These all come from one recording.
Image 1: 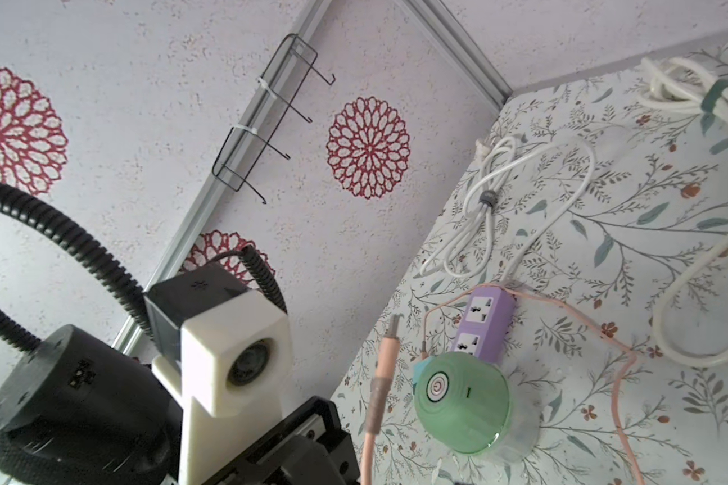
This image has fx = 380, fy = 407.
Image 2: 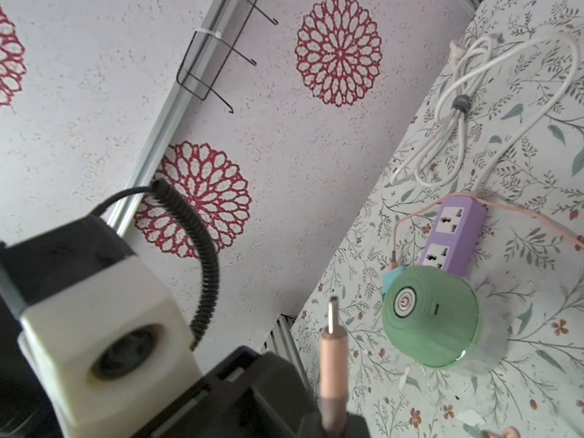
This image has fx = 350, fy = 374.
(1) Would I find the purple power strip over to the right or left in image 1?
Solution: right
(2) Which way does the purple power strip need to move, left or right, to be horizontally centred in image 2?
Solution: left
